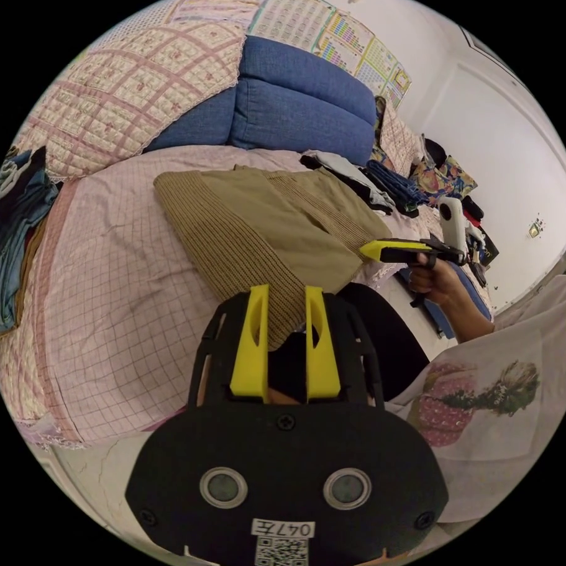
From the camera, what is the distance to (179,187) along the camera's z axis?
0.463 metres

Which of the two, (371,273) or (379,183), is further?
(379,183)

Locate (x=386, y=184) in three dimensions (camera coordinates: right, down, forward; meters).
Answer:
(0.895, -0.876, 1.229)

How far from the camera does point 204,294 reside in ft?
1.220

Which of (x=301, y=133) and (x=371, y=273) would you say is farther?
(x=301, y=133)

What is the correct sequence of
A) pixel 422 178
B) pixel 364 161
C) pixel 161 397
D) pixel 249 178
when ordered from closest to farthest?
1. pixel 161 397
2. pixel 249 178
3. pixel 364 161
4. pixel 422 178

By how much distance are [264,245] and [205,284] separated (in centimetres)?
16.9

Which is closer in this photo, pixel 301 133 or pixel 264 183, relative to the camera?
pixel 264 183

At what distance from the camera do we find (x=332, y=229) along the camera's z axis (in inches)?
24.35

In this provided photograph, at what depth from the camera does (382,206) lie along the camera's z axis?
101.7cm

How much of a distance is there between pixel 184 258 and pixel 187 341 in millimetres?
212

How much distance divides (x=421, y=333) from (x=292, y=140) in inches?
98.52

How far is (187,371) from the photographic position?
284 millimetres

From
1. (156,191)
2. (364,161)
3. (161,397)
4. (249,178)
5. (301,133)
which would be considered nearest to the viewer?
(161,397)

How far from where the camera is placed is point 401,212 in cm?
116.1

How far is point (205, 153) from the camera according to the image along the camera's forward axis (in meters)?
0.786

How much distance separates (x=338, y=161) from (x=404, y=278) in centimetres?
189.0

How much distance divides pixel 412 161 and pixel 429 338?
10.063 feet

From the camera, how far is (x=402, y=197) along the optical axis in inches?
46.14

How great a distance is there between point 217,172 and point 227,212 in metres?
0.312

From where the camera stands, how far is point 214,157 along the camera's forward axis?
2.570 feet

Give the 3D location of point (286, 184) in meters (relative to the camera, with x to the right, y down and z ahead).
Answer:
(0.011, -0.449, 0.729)

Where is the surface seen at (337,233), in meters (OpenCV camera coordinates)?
(0.201, -0.186, 0.617)
